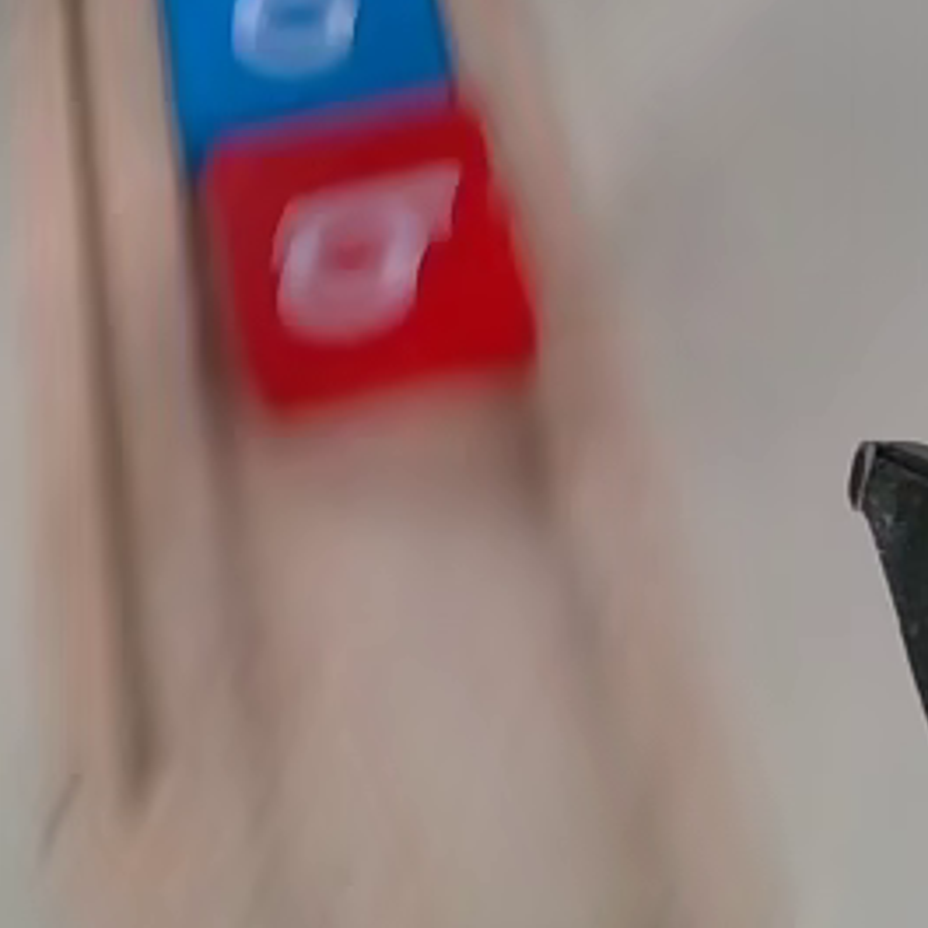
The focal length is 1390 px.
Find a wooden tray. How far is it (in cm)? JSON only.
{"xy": [404, 852], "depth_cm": 13.5}
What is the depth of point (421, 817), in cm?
13.6
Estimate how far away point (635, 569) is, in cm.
14.7
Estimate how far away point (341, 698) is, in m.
0.141
